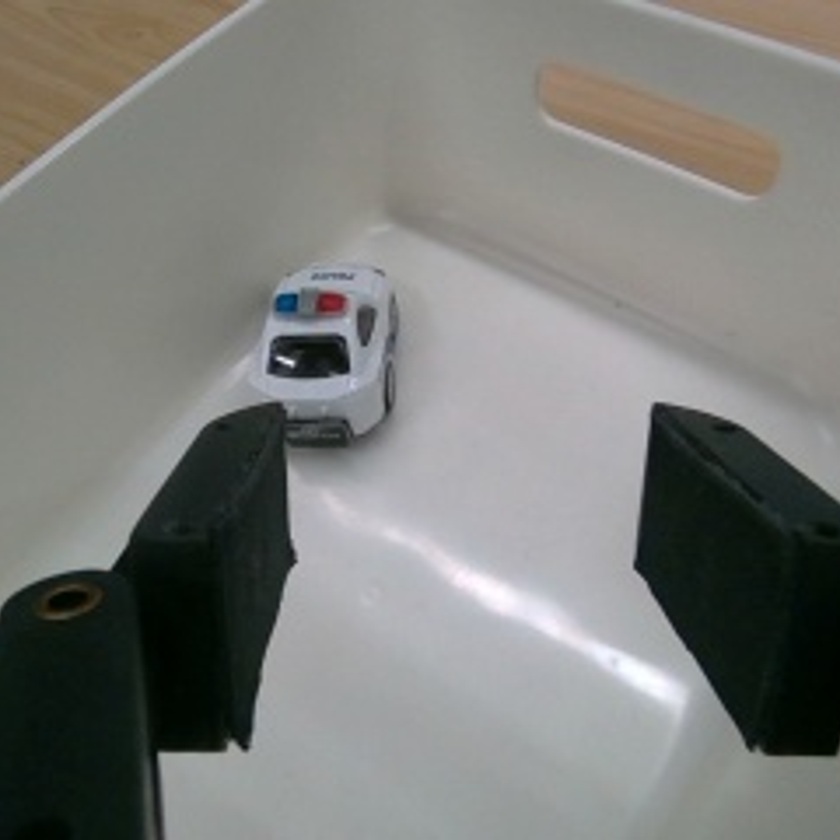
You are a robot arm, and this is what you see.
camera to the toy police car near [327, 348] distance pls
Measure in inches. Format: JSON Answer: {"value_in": 8.7}
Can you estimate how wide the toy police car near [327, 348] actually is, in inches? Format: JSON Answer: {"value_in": 1.6}
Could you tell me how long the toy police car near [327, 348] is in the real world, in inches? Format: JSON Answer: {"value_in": 2.2}
